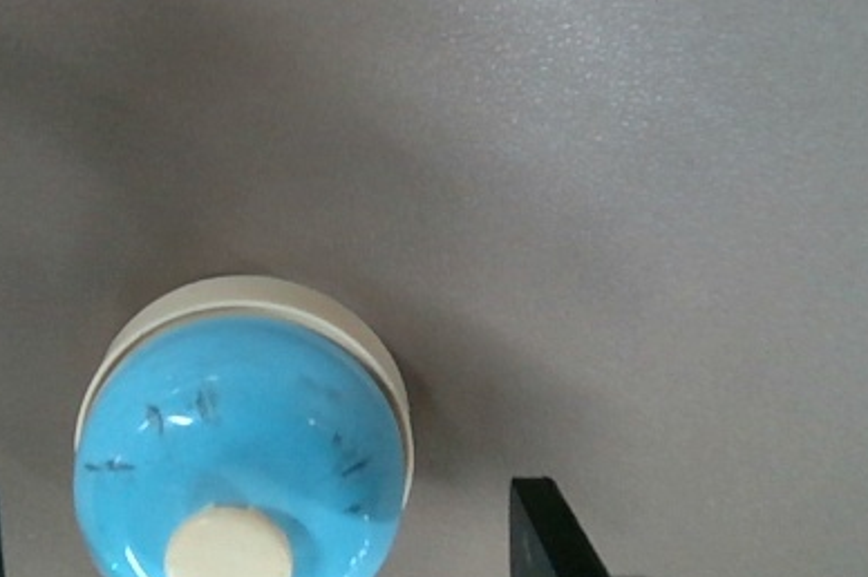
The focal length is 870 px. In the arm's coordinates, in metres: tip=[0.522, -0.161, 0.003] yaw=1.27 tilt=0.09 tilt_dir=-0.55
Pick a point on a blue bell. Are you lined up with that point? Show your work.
Blue bell: at (240, 502)
Going straight down, the gripper lands at: (254, 495)
Error right in the picture ~ 0.001 m
Error up in the picture ~ 0.015 m
Picture right, in the arm's axes = (cos(yaw), sin(yaw)) = (cos(1.27), sin(1.27)) = (0.296, 0.955)
Picture up, in the arm's axes = (-sin(yaw), cos(yaw)) = (-0.955, 0.296)
Move = error right * picture right + error up * picture up = 0.001 * (0.296, 0.955) + 0.015 * (-0.955, 0.296) = (-0.014, 0.005) m
Goal = tip + move = (0.522, -0.161) + (-0.014, 0.005) = (0.508, -0.156) m
Length of the move = sqrt((-0.014)**2 + 0.005**2) = 0.015 m
Lined up (within 0.02 m)? 0.015 < 0.02, so yes
